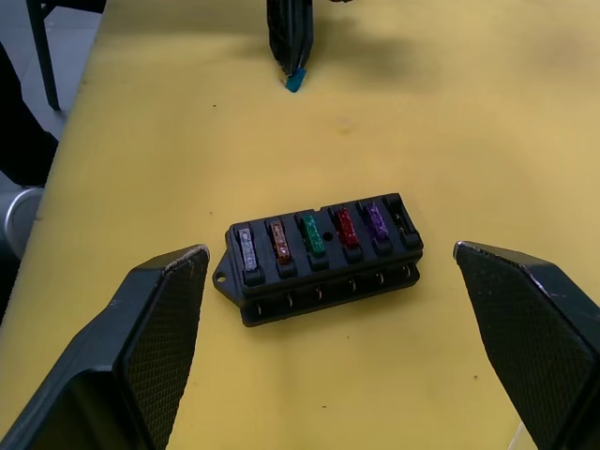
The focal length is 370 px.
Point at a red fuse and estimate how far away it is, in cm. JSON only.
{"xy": [344, 227], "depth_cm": 17.3}
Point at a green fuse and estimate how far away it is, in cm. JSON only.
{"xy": [315, 246], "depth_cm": 16.7}
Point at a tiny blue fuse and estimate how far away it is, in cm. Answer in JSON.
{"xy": [248, 255], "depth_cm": 16.3}
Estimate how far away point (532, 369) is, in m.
0.07
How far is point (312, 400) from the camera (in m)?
0.16
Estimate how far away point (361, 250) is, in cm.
16.9
